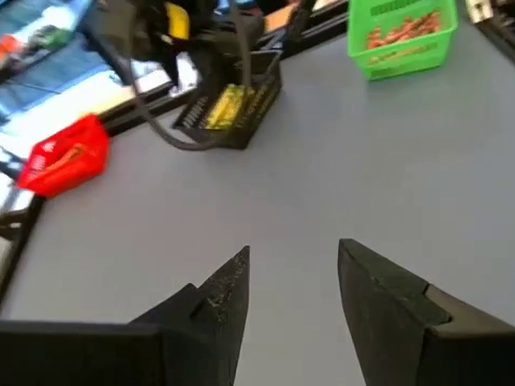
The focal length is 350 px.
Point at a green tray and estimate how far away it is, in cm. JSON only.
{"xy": [412, 55], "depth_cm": 39.9}
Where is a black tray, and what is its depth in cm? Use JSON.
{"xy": [266, 75], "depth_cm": 47.3}
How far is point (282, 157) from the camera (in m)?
0.437
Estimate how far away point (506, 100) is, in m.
0.347
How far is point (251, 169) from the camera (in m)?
0.449
